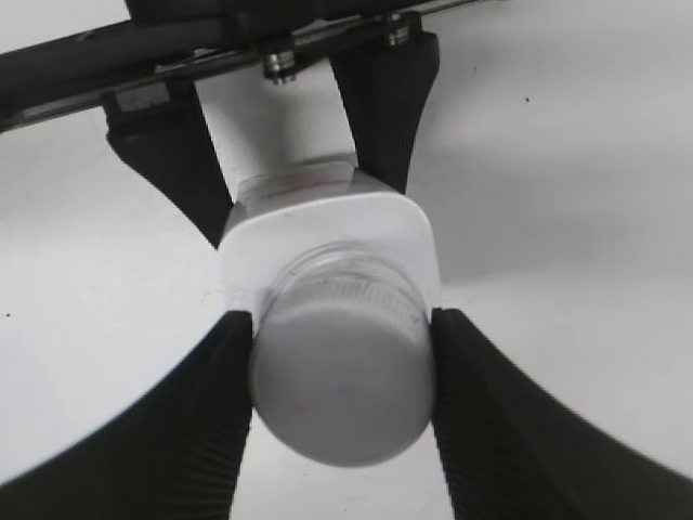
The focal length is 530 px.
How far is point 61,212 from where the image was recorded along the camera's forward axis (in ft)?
0.78

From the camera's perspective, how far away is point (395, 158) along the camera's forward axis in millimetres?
173

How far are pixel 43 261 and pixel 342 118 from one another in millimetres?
149

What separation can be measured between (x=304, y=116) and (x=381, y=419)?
15.4 cm

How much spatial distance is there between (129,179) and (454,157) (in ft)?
0.47

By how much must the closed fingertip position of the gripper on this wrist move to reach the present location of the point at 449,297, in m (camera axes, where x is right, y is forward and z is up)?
(0.046, 0.117, 0.000)

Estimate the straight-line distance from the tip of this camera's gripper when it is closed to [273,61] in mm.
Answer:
75

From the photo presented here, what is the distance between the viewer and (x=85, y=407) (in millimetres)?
253

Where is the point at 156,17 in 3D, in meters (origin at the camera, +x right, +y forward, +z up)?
(-0.048, 0.134, 0.056)

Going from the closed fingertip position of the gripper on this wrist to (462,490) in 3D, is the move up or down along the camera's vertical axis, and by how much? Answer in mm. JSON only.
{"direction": "down", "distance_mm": 20}

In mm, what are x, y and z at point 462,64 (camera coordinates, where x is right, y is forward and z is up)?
(47, 221, 73)

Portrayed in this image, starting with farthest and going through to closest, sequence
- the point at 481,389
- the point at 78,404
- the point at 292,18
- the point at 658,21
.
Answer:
the point at 78,404
the point at 658,21
the point at 292,18
the point at 481,389

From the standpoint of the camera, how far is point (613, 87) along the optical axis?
0.720 feet

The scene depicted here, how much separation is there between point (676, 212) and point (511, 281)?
2.89 inches

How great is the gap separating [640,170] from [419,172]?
0.301 ft

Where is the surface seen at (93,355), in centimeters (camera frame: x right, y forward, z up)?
(-11.9, 24.9, -5.4)

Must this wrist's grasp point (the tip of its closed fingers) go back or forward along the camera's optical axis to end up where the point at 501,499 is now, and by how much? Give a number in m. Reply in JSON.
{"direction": "back", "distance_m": 0.046}

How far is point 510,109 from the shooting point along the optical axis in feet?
0.73

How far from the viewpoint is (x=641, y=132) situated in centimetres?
22.2

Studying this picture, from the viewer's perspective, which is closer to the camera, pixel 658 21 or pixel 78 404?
pixel 658 21

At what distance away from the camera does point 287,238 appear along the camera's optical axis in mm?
130

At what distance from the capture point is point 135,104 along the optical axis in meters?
0.15

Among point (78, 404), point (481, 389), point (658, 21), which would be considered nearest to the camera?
point (481, 389)

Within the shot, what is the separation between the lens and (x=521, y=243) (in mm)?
232

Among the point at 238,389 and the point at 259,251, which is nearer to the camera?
the point at 238,389

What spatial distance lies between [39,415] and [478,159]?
236 mm

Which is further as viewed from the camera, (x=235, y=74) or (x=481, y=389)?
(x=235, y=74)
